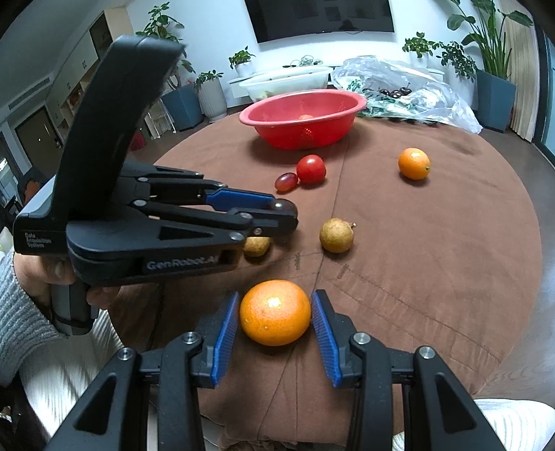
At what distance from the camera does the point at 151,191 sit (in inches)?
5.38

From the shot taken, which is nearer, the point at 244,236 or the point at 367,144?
the point at 244,236

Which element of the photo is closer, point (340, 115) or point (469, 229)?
point (469, 229)

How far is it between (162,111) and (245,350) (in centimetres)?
307.9

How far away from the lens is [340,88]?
1.244 feet

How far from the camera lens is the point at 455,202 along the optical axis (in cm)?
18.0

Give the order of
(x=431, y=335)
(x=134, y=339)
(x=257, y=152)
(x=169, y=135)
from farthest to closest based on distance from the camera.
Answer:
(x=169, y=135)
(x=257, y=152)
(x=134, y=339)
(x=431, y=335)

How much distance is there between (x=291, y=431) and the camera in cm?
8.7

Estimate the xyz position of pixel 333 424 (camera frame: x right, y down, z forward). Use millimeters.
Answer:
(32, 109, 86)

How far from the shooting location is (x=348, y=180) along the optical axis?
237 millimetres

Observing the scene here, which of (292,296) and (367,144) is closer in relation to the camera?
(292,296)

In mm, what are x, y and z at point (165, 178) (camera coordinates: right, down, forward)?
(-81, -35, 148)

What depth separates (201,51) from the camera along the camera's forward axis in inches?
72.88

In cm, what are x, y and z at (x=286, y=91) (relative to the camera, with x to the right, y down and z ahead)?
(2.0, -28.2, 41.7)

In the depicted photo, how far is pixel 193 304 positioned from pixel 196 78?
2.71m

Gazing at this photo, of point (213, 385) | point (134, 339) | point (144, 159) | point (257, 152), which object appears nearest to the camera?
point (213, 385)

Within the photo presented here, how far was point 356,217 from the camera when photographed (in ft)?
0.64

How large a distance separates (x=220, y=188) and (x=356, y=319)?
13.3 cm

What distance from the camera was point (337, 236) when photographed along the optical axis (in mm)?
155

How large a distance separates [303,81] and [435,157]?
0.988 ft

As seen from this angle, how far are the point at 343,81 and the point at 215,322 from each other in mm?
463

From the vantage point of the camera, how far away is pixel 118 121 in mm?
60

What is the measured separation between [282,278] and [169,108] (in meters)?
2.79
